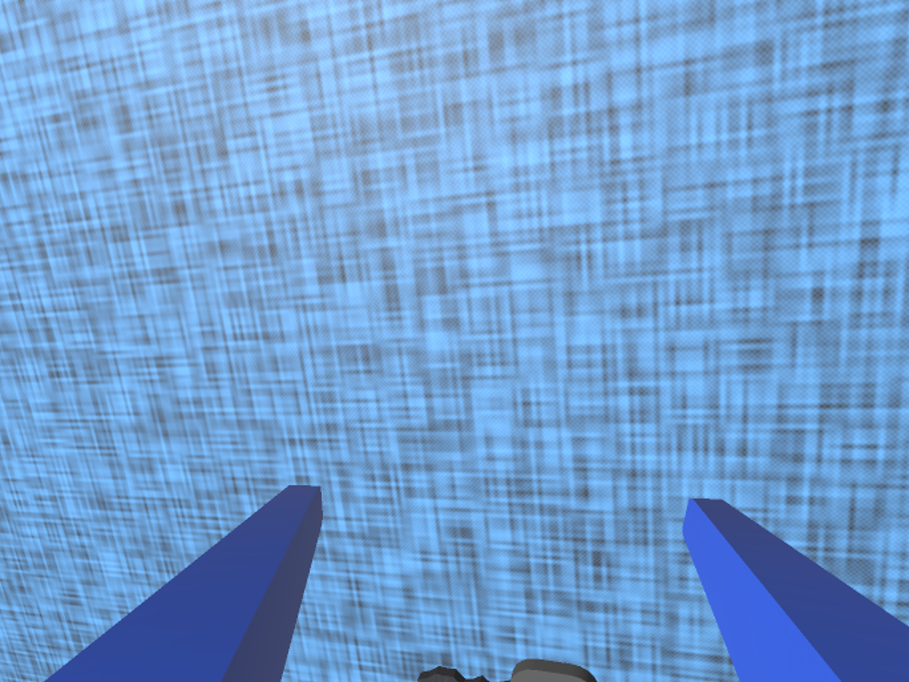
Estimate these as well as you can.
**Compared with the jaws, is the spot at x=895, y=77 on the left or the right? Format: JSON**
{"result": "right"}

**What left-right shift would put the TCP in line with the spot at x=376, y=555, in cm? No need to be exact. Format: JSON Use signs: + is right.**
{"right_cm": -3}

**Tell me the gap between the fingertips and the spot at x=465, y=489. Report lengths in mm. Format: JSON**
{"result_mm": 32}

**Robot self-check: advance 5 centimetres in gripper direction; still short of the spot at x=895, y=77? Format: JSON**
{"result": false}

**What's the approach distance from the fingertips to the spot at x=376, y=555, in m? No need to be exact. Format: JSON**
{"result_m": 0.03}

